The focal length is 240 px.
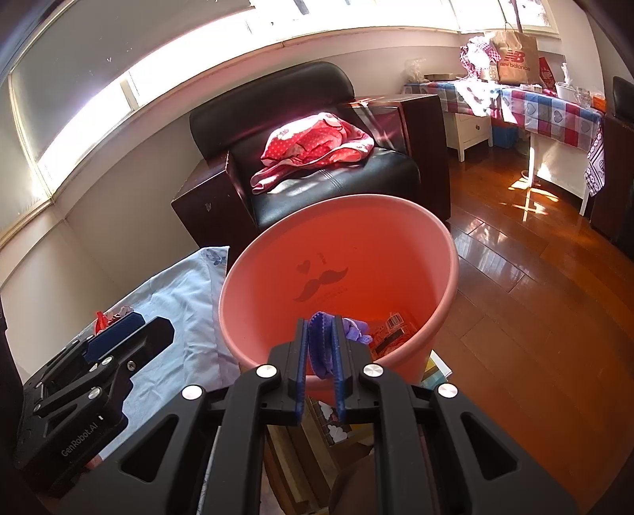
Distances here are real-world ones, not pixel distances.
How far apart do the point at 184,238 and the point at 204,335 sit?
4.215 ft

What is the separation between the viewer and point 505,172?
1.08 meters

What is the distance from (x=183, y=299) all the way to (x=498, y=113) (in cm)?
144.6

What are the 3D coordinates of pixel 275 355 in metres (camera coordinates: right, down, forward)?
(-0.017, 0.037, 0.091)

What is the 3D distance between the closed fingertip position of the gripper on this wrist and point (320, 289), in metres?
0.23

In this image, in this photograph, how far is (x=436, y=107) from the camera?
2.050 ft

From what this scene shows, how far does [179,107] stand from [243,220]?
84.1 cm

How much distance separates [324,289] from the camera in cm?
36.2

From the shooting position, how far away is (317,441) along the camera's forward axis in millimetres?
417

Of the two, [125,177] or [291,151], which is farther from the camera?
[125,177]

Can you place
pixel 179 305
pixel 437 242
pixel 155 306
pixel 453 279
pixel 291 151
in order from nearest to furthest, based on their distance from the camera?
pixel 453 279 → pixel 437 242 → pixel 179 305 → pixel 155 306 → pixel 291 151

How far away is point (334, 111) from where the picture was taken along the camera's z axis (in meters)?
0.98

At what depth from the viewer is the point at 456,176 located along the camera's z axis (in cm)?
120.1

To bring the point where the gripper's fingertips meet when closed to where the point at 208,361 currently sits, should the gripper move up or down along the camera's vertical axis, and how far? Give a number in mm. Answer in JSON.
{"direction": "down", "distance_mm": 69}

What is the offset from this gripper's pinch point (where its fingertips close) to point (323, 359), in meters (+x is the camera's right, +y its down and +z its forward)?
(0.002, 0.013, -0.013)

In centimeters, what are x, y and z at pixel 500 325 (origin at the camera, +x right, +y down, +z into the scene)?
(54.0, 19.0, 55.6)

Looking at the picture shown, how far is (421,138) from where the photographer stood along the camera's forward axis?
67.5cm

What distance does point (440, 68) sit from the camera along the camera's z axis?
123.1 cm

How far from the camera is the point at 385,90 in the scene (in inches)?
50.17

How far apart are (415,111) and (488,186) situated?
29.17 inches

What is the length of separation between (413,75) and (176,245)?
1.92 metres

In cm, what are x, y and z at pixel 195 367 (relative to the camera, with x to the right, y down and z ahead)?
(-12.5, 10.8, 20.9)

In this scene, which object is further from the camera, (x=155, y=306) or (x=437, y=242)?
(x=155, y=306)

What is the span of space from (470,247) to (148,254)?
1.70 meters

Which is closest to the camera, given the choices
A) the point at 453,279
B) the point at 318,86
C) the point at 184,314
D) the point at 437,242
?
the point at 453,279

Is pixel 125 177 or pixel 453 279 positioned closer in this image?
pixel 453 279

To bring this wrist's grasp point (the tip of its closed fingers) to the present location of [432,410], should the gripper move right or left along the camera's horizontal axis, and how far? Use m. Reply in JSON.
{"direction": "right", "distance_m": 0.036}
